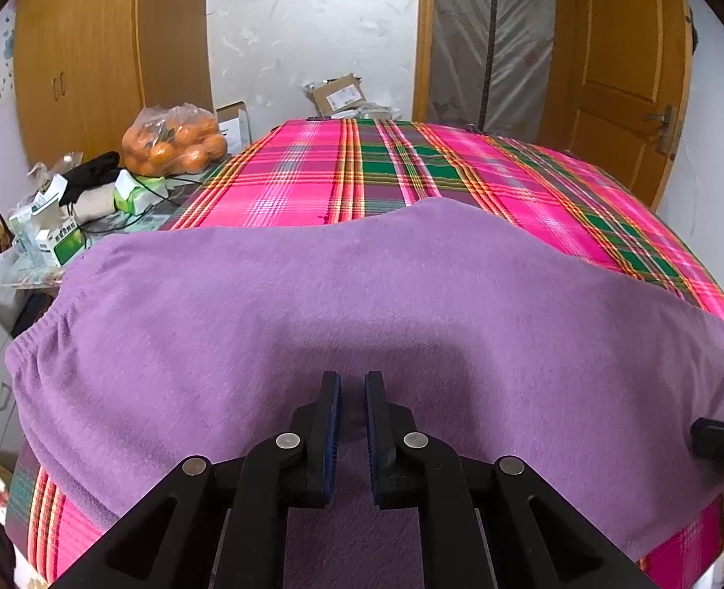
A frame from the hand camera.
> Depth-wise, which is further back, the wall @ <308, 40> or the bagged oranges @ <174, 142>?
The wall
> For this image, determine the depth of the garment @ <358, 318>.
About 148 millimetres
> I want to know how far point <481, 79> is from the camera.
About 1323 millimetres
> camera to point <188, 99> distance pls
About 972 millimetres
